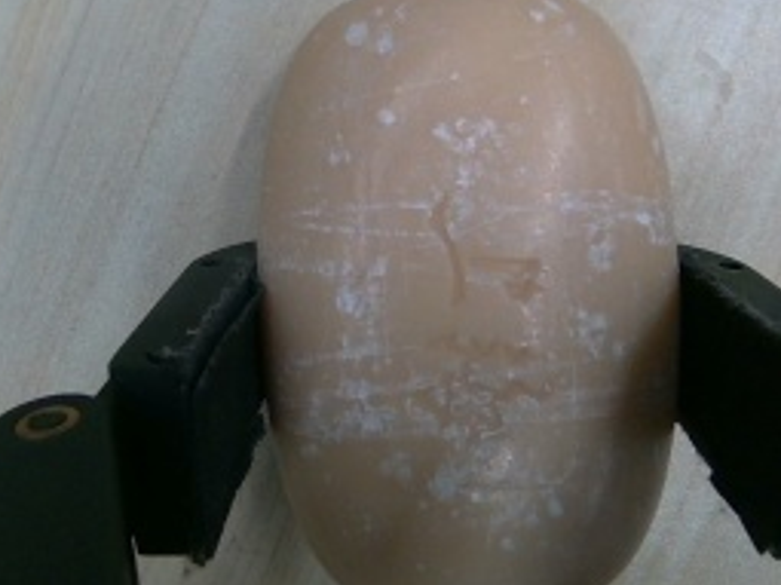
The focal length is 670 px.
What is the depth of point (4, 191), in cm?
10.8
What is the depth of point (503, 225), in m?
0.072
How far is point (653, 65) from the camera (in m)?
0.108
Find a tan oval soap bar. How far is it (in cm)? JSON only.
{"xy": [470, 271], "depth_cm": 7.1}
